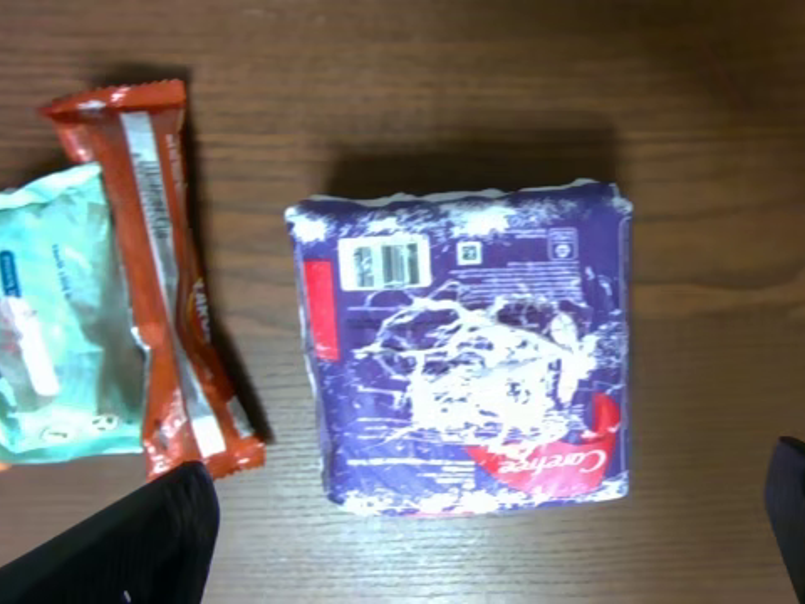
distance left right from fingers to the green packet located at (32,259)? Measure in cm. left 16.9 cm
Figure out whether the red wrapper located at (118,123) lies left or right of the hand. left
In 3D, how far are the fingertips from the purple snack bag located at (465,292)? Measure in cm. 10.5 cm
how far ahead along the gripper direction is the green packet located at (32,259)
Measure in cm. 11.9 cm
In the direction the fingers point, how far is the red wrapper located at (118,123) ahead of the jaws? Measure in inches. 5.9 in
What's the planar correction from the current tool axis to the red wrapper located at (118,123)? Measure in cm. left 14.3 cm, then up 4.6 cm
